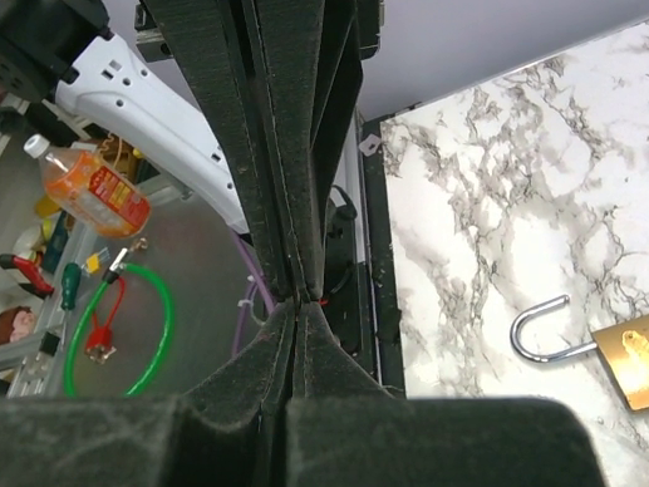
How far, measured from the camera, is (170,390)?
584 millimetres

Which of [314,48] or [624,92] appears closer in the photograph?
[314,48]

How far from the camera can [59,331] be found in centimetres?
75.1

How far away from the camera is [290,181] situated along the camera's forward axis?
116 millimetres

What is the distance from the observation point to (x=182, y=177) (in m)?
0.435

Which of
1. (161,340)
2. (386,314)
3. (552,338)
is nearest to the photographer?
(552,338)

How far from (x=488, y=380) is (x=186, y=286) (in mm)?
424

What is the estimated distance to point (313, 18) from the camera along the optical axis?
0.103m

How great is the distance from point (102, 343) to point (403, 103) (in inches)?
21.56

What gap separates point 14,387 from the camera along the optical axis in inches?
28.63

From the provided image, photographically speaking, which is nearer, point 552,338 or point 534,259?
point 552,338

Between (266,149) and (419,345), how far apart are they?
390mm

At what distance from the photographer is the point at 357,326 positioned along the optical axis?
511mm

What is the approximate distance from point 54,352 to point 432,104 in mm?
657

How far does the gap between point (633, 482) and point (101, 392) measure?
589 millimetres

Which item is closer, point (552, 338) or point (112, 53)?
point (112, 53)

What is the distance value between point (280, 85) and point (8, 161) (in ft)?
9.653

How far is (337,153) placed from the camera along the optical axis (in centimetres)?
15.0

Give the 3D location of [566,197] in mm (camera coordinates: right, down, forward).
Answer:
(241, -46, 489)

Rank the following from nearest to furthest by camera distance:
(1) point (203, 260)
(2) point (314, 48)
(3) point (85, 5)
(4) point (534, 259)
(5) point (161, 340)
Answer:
(2) point (314, 48), (3) point (85, 5), (4) point (534, 259), (5) point (161, 340), (1) point (203, 260)

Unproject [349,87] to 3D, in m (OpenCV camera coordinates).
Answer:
(0.008, -0.049, 0.156)

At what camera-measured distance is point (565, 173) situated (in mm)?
505

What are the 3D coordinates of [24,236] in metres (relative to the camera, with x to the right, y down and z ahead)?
(-1.496, -0.035, 2.426)
